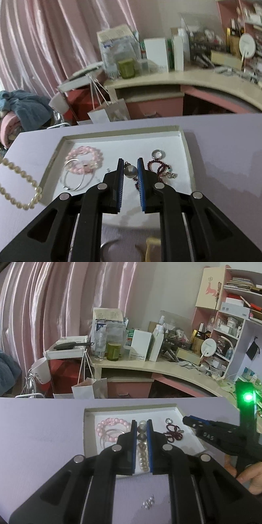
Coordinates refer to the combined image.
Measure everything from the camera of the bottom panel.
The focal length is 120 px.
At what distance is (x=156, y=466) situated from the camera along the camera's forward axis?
6.3 centimetres

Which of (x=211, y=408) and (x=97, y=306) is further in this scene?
(x=97, y=306)

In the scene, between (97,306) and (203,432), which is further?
(97,306)

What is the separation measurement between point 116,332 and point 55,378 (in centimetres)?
42.9

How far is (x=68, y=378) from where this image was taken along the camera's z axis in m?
0.60

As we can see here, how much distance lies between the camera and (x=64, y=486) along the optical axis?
0.151ft

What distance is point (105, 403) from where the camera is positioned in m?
0.39

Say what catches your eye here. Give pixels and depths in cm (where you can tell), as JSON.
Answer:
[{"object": "white shallow tray", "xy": [130, 408], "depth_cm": 35.5}, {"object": "dark red bead bracelet", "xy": [172, 433]}, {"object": "pink bead bracelet", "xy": [108, 423]}, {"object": "pearl strand", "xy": [142, 447]}, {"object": "cluttered desk", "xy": [162, 364], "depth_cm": 79.2}, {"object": "silver ring", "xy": [169, 421]}]

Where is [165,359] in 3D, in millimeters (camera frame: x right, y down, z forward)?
(263, -255, 892)

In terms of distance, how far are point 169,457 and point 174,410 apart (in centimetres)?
35.9

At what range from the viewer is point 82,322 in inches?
30.11

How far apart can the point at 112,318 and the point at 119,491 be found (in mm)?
821

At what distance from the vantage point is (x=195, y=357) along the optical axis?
89.4 cm

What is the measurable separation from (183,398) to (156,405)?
0.17 metres

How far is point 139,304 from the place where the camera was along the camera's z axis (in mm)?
818

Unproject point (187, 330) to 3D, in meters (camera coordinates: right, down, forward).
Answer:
(0.525, -0.603, 0.990)

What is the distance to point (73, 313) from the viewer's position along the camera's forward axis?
672 mm

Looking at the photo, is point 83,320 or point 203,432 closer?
point 203,432
